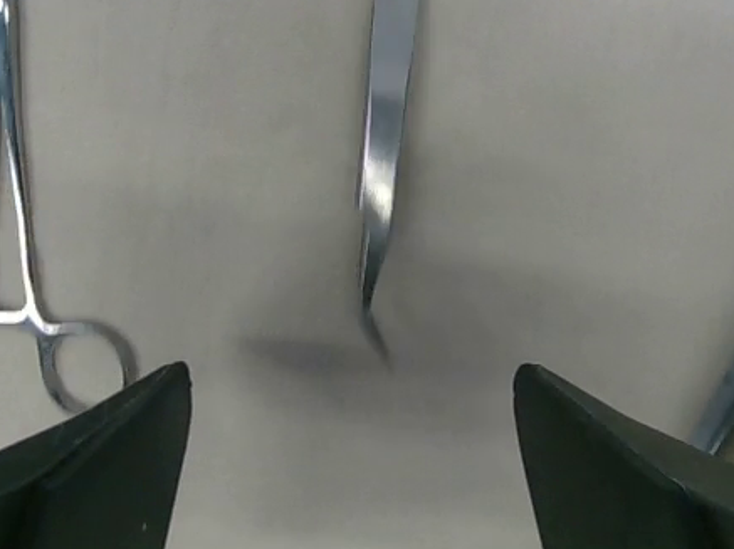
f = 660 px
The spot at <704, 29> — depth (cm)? 14.3
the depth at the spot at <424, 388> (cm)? 17.1
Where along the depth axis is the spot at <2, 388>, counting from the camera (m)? 0.172
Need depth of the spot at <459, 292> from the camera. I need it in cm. 16.3
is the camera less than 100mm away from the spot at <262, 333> no
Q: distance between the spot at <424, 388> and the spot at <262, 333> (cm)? 4.4
